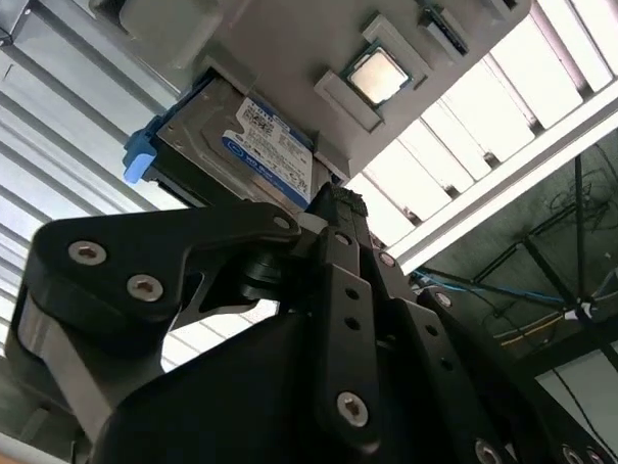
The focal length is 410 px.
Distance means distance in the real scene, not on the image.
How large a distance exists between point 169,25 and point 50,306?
122mm

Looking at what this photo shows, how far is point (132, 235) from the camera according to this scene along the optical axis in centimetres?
8.2

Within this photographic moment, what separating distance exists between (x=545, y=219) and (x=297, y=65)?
50.23 inches

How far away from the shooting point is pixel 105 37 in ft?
0.952

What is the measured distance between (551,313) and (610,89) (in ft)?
4.629

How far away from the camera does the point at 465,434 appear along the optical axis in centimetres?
6.8

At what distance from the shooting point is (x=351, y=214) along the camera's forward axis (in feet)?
0.487

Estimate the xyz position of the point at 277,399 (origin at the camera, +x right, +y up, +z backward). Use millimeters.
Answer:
(-5, -28, -68)

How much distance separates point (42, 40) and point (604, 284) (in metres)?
1.687

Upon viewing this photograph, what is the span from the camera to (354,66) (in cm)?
28.2

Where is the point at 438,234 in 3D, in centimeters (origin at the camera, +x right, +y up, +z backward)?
(11.9, -0.2, -37.1)

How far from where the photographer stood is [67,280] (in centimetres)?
6.7

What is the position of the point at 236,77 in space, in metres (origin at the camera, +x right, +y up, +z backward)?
(-0.047, 0.101, -0.264)

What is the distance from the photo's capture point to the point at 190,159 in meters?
0.171

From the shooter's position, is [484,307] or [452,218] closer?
[452,218]

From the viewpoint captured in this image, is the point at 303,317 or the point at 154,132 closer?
the point at 303,317

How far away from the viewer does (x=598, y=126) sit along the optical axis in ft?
1.017

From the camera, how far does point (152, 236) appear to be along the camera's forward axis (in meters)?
0.085

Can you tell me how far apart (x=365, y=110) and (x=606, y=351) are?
1066mm

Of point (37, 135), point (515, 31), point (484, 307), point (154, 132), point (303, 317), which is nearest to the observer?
point (303, 317)

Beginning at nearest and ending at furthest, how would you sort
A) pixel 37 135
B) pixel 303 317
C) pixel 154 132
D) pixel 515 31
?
pixel 303 317, pixel 154 132, pixel 515 31, pixel 37 135

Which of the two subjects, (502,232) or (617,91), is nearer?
(617,91)

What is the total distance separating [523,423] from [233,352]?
64mm
